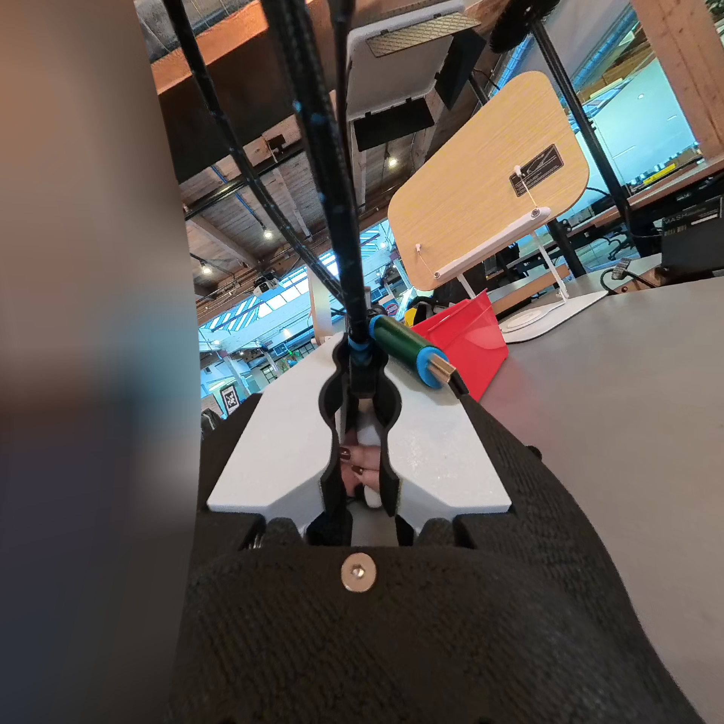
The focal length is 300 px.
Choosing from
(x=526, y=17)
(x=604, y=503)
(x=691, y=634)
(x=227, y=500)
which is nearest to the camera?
(x=227, y=500)

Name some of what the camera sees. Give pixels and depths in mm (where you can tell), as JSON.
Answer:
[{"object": "loose green connector", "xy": [407, 350], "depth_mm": 97}, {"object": "HDMI cable", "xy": [333, 219]}]

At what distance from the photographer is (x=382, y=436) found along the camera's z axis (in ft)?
0.767

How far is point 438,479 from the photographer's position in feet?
0.228

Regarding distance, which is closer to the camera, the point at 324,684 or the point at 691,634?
the point at 324,684

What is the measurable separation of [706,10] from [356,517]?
3.266 metres

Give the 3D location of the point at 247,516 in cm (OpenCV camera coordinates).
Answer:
(-2.4, 3.2, 6.3)

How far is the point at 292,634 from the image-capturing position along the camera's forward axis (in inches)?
1.71

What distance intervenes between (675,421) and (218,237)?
5.173 m

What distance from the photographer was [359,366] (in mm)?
126

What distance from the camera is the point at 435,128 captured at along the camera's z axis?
4.691m

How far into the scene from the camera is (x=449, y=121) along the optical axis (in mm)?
4890

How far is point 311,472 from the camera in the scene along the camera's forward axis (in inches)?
2.79

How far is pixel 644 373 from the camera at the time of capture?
234 mm

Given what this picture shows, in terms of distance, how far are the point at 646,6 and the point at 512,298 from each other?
2670 mm

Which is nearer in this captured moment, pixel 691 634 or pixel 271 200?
pixel 691 634

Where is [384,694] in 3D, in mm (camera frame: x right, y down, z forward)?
(3, 42, 39)

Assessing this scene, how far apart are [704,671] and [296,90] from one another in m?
0.177
